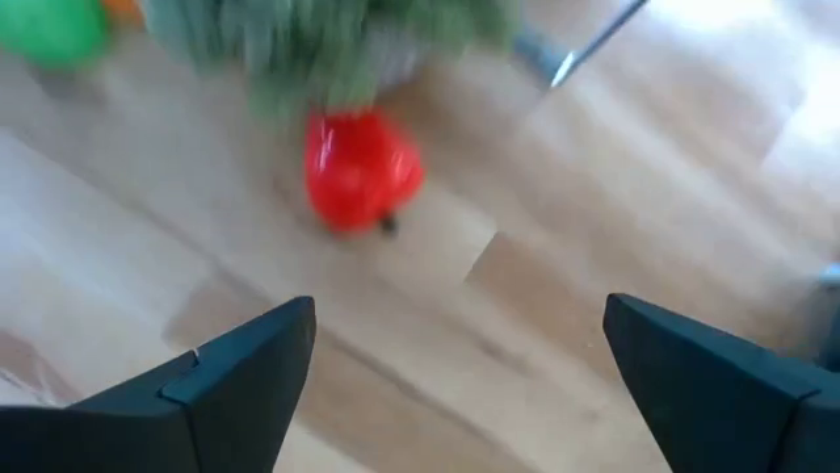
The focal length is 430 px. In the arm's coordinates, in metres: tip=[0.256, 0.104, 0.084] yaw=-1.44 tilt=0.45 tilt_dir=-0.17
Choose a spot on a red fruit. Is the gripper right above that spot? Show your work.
Red fruit: pixel (362, 168)
Where the gripper would land: (421, 287)
Offset right in the picture ≈ -0.028 m
Offset up in the picture ≈ 0.053 m
Picture right, in the arm's axes = (cos(yaw), sin(yaw)) = (cos(-1.44), sin(-1.44)) = (0.130, -0.991)
Picture up, in the arm's axes = (-sin(yaw), cos(yaw)) = (0.991, 0.130)
Move = offset right × picture right + offset up × picture up = -0.028 × (0.130, -0.991) + 0.053 × (0.991, 0.130) = (0.049, 0.035) m
New position = tip + move = (0.256, 0.104) + (0.049, 0.035) = (0.305, 0.139) m
Length of the move = √(0.049² + 0.035²) = 0.060 m
Lined up (within 0.02 m)? 0.060 ≥ 0.02, so no
